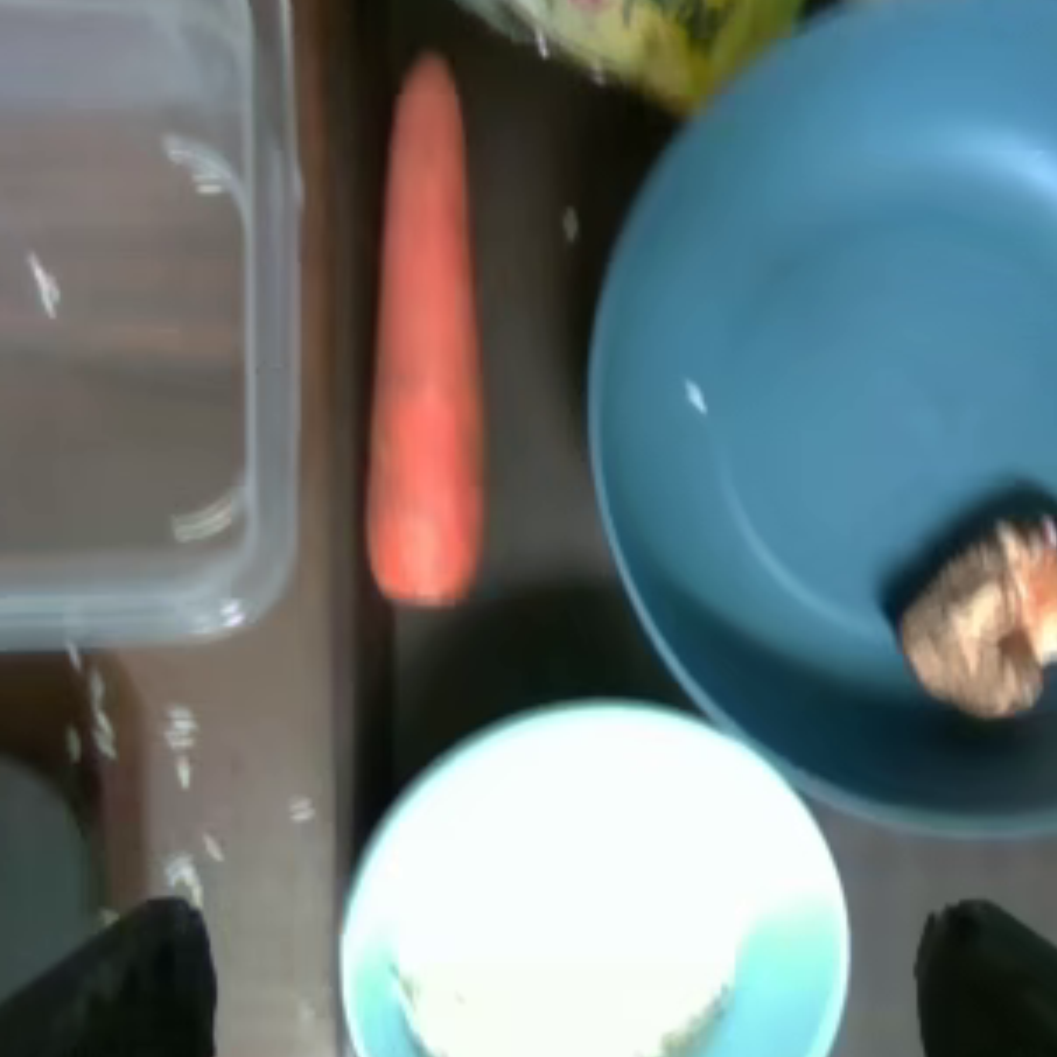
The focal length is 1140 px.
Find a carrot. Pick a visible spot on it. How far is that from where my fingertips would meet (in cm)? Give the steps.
Where the fingertips would meet: at (563, 959), depth ~ 9.5 cm
Carrot: at (421, 502), depth ~ 27.5 cm
Forward = object depth - fingertip depth = 27.5 - 9.5 = 18.0 cm
Right of the fingertips ~ -3.6 cm
Down from the fingertips ~ -4.7 cm
Total distance = sqrt(forward**2 + right**2 + down**2) = sqrt(18.0**2 + (-3.6)**2 + (-4.7)**2) = 18.9 cm
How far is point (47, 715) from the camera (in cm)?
29.3
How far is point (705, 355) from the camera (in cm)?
30.4
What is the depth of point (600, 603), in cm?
30.8
